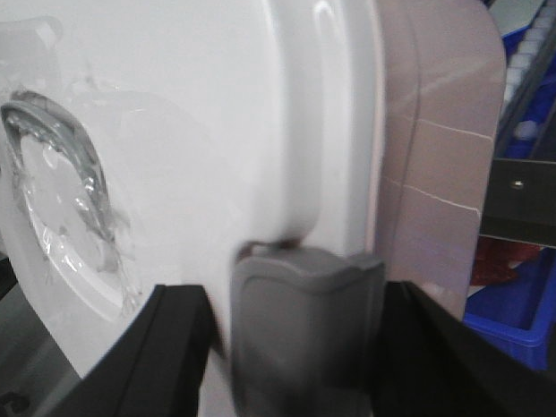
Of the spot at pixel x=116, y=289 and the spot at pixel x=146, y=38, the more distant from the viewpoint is the spot at pixel x=116, y=289.
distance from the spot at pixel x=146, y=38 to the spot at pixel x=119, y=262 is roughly ten centimetres
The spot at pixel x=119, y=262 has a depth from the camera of eighteen centimetres.
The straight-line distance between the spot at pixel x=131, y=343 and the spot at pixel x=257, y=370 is three centimetres.
